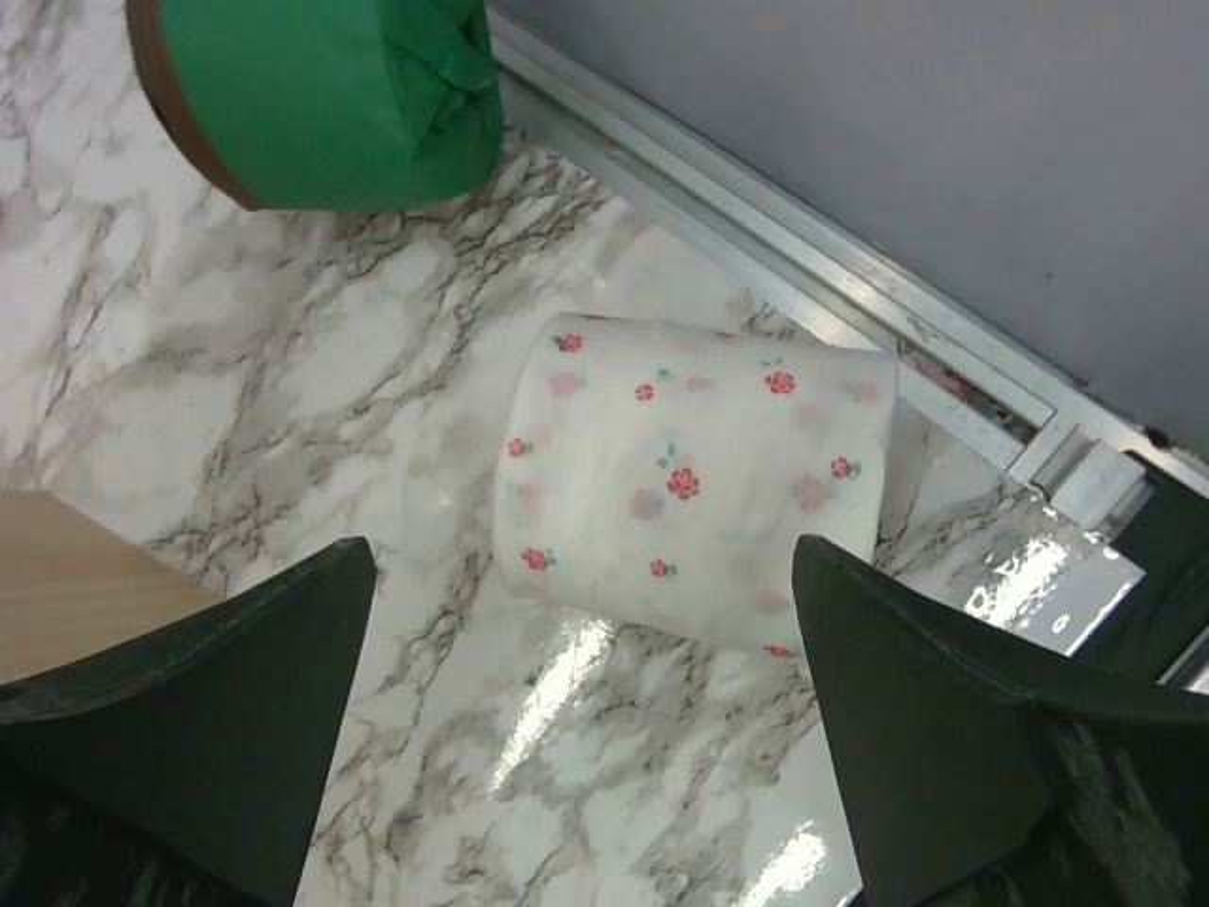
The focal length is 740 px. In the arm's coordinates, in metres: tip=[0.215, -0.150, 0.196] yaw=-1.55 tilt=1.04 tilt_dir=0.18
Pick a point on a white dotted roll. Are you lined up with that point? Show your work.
White dotted roll: at (690, 482)
Where the gripper would land if it went straight down: (657, 558)
Offset right in the image ≈ 0.011 m
Offset up in the image ≈ 0.021 m
Image right, in the arm's axes = (cos(yaw), sin(yaw)) = (cos(-1.55), sin(-1.55)) = (0.021, -1.000)
Image up, in the arm's axes = (-sin(yaw), cos(yaw)) = (1.000, 0.021)
Move = offset right × image right + offset up × image up = 0.011 × (0.021, -1.000) + 0.021 × (1.000, 0.021) = (0.021, -0.011) m
Target = tip + move = (0.215, -0.150) + (0.021, -0.011) = (0.236, -0.161) m
Distance to move = √(0.021² + (-0.011)²) = 0.024 m
Lined up (within 0.02 m)? 0.024 ≥ 0.02, so no
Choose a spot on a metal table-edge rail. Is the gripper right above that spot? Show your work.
Metal table-edge rail: at (794, 246)
Where the gripper would land if it went straight down: (657, 558)
Offset right in the image ≈ 0.044 m
Offset up in the image ≈ 0.140 m
Image right, in the arm's axes = (cos(yaw), sin(yaw)) = (cos(-1.55), sin(-1.55)) = (0.021, -1.000)
Image up, in the arm's axes = (-sin(yaw), cos(yaw)) = (1.000, 0.021)
Move = offset right × image right + offset up × image up = 0.044 × (0.021, -1.000) + 0.140 × (1.000, 0.021) = (0.141, -0.041) m
Target = tip + move = (0.215, -0.150) + (0.141, -0.041) = (0.356, -0.191) m
Distance to move = √(0.141² + (-0.041)²) = 0.147 m
Lined up (within 0.02 m)? 0.147 ≥ 0.02, so no
